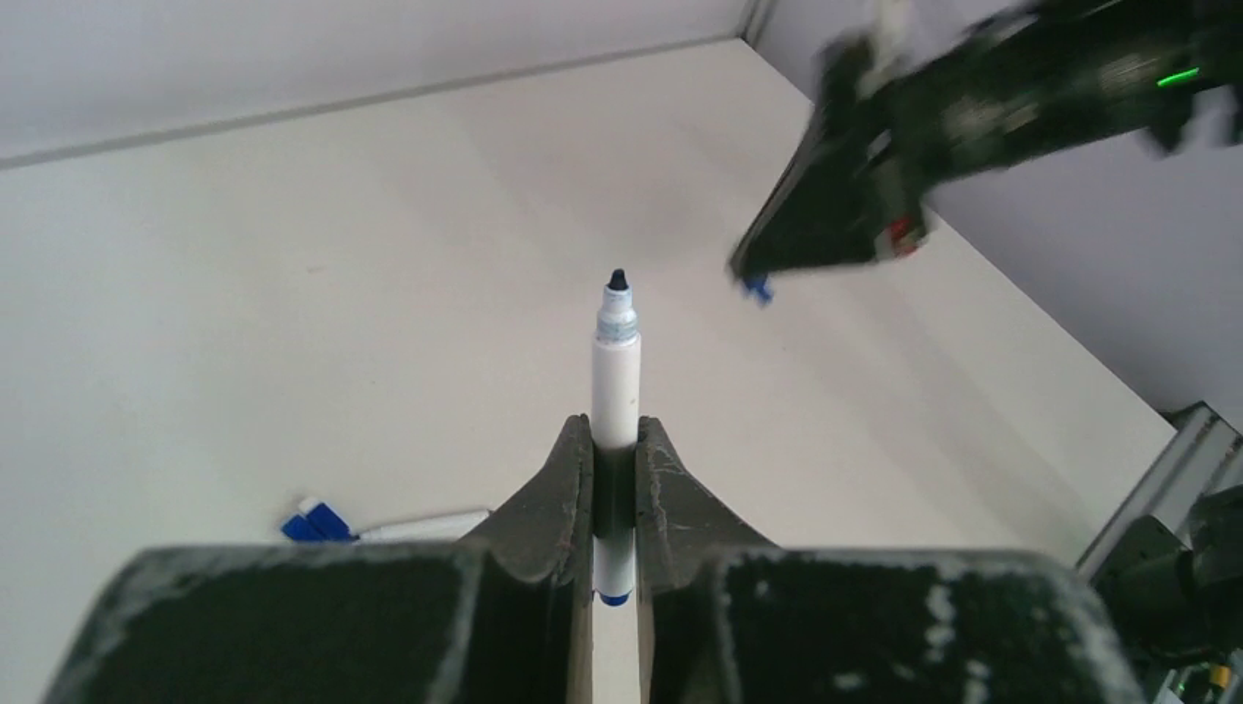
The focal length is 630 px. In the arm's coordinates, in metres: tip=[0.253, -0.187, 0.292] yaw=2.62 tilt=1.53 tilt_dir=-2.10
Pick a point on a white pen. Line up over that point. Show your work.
White pen: pixel (616, 374)
Where the gripper would land: (508, 665)
Gap right in the picture ≈ -0.008 m (as if seen from straight overhead; perspective puts the point's pixel right of the landing spot)
Gap up in the picture ≈ -0.008 m (as if seen from straight overhead; perspective puts the point's pixel above the landing spot)
Picture right, in the arm's axes = (cos(yaw), sin(yaw)) = (cos(2.62), sin(2.62)) = (-0.867, 0.498)
Picture up, in the arm's axes = (-sin(yaw), cos(yaw)) = (-0.498, -0.867)
Move = gap right × picture right + gap up × picture up = -0.008 × (-0.867, 0.498) + (-0.008) × (-0.498, -0.867) = (0.011, 0.003) m
Goal = tip + move = (0.253, -0.187) + (0.011, 0.003) = (0.264, -0.184) m
Distance to move = √(0.011² + 0.003²) = 0.011 m
Lined up already (within 0.02 m)? 0.011 < 0.02, so yes
